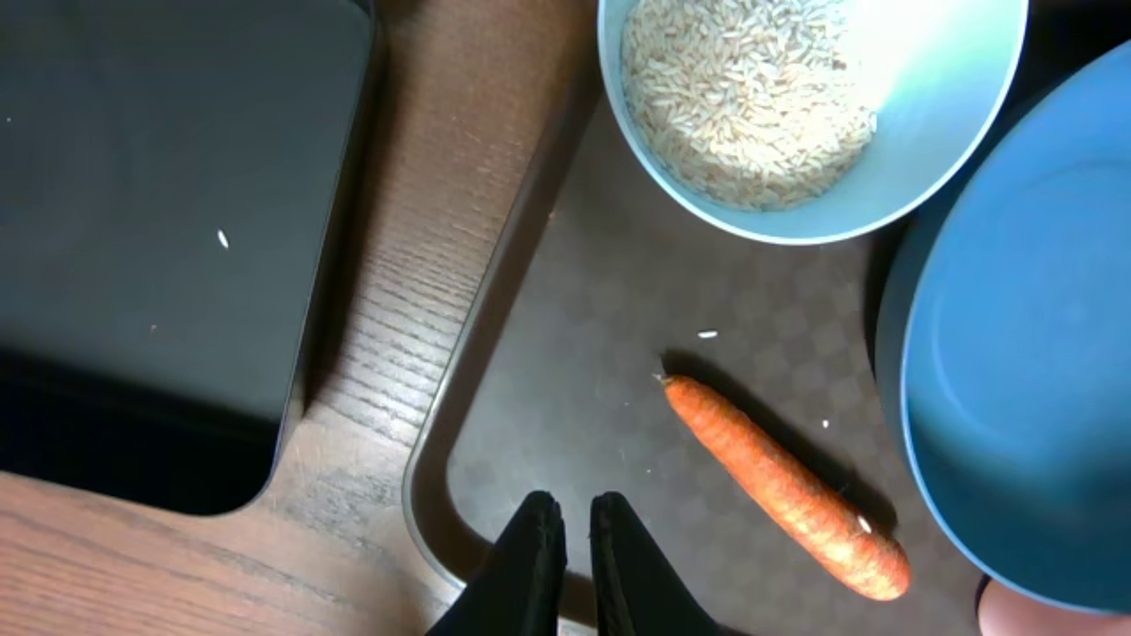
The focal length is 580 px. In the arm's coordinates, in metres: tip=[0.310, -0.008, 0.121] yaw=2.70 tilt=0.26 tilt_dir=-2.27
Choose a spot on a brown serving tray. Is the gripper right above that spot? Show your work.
Brown serving tray: at (619, 276)
Spot straight below the gripper: (545, 337)
Error right in the picture ≈ 0.027 m
Error up in the picture ≈ 0.024 m
Picture right, in the arm's axes = (cos(yaw), sin(yaw)) = (cos(2.70), sin(2.70)) = (-0.904, 0.427)
Picture up, in the arm's axes = (-sin(yaw), cos(yaw)) = (-0.427, -0.904)
Move = error right × picture right + error up × picture up = 0.027 × (-0.904, 0.427) + 0.024 × (-0.427, -0.904) = (-0.035, -0.010) m
New position = tip + move = (0.310, -0.008) + (-0.035, -0.010) = (0.275, -0.018) m
Length of the move = √((-0.035)² + (-0.010)²) = 0.036 m
Lined up (within 0.02 m)? 0.036 ≥ 0.02, so no
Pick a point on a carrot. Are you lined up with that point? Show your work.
Carrot: at (861, 557)
Spot straight below the gripper: (545, 337)
Error right in the picture ≈ 0.121 m
Error up in the picture ≈ -0.080 m
Picture right, in the arm's axes = (cos(yaw), sin(yaw)) = (cos(2.70), sin(2.70)) = (-0.904, 0.427)
Picture up, in the arm's axes = (-sin(yaw), cos(yaw)) = (-0.427, -0.904)
Move = error right × picture right + error up × picture up = 0.121 × (-0.904, 0.427) + (-0.080) × (-0.427, -0.904) = (-0.075, 0.124) m
New position = tip + move = (0.310, -0.008) + (-0.075, 0.124) = (0.235, 0.116) m
Length of the move = √((-0.075)² + 0.124²) = 0.145 m
Lined up (within 0.02 m)? 0.145 ≥ 0.02, so no
